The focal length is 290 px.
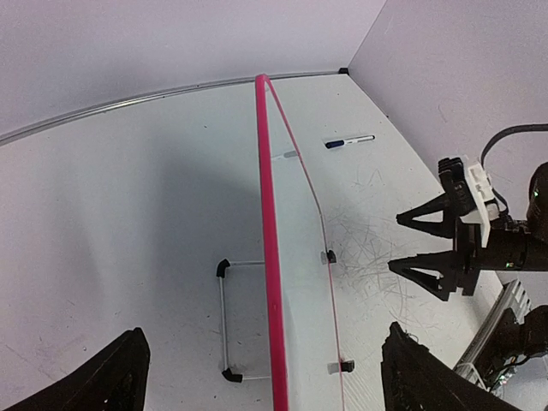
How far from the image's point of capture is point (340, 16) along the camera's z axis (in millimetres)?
585

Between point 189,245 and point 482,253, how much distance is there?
1.165 ft

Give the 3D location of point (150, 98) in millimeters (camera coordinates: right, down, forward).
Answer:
(-223, -194, 506)

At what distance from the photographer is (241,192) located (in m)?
0.45

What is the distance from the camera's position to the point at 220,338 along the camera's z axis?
0.33m

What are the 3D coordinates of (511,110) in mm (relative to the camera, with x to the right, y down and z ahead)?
(515, -190, 443)

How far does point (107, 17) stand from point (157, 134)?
0.718ft

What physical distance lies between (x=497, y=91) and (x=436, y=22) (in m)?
0.21

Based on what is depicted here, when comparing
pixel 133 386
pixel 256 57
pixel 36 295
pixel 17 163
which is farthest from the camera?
pixel 256 57

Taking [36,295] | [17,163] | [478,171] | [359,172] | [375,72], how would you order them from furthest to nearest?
[375,72] > [359,172] > [17,163] > [36,295] > [478,171]

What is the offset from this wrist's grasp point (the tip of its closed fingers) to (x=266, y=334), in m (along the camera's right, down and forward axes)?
(0.000, 0.121, 0.256)

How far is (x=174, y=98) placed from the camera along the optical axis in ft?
1.70

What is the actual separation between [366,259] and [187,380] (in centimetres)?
32.4

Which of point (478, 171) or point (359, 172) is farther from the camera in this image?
point (359, 172)

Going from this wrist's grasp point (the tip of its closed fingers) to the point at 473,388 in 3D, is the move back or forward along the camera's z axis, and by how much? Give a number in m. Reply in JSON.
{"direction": "back", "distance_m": 0.042}

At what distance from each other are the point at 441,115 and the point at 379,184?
264 mm

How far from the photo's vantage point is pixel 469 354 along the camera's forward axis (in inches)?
15.90

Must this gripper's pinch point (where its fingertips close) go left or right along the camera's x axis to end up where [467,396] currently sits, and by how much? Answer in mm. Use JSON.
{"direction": "right", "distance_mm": 50}

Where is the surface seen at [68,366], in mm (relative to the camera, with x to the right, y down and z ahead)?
(-238, 200, 255)

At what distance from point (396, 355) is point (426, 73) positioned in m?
0.71

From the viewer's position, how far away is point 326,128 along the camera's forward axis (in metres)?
0.59

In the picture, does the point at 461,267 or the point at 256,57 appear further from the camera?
the point at 256,57

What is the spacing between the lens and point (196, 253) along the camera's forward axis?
1.250ft

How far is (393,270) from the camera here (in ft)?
0.96

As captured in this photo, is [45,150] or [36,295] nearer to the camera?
[36,295]

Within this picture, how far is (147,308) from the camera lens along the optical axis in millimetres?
325

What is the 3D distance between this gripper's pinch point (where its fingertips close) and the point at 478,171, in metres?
0.24
